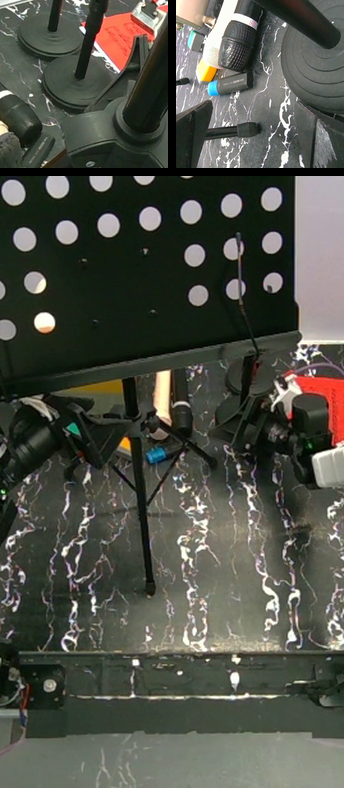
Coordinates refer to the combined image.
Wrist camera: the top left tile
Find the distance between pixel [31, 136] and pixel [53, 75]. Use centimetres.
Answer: 12.6 centimetres
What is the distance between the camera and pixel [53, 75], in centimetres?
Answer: 57.4 centimetres
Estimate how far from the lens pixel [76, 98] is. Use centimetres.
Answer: 54.9 centimetres
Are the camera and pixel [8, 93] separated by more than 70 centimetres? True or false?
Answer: false
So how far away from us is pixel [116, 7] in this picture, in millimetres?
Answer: 762 millimetres
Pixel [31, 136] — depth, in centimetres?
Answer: 48.0 centimetres
